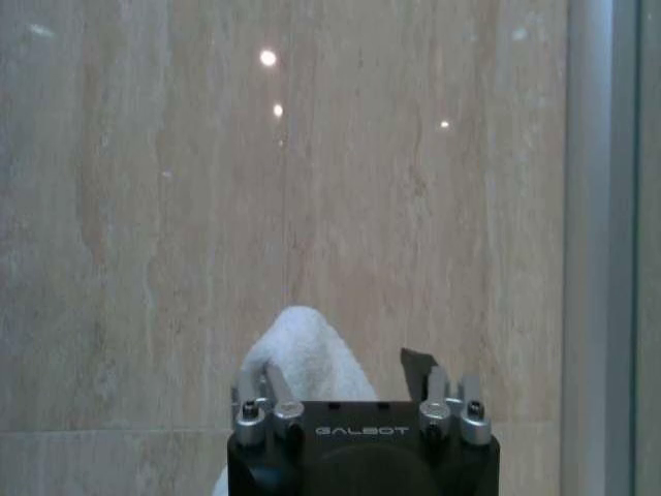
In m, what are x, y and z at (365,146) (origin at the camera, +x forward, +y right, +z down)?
(0.275, 0.024, -0.067)

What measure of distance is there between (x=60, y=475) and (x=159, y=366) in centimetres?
9.1

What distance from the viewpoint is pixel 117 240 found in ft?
0.826

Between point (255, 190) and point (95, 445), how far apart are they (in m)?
0.187

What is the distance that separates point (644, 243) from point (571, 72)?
4.95 inches

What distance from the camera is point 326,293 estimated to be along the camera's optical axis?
0.271m

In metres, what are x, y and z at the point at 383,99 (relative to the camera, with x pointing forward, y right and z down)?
(0.278, 0.040, -0.096)

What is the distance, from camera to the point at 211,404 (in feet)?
0.848

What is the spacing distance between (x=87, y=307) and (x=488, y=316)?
12.54 inches

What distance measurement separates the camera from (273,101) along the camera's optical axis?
267 mm

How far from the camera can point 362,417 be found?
12.9 cm

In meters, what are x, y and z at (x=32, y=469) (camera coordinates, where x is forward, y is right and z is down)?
(0.244, -0.222, 0.118)

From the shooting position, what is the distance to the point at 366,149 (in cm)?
27.6

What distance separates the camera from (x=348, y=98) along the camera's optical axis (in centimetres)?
27.4

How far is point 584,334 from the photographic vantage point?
25.3 centimetres

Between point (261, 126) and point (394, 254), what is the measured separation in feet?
0.432

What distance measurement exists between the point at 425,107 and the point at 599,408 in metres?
0.218

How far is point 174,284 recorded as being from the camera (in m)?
0.256
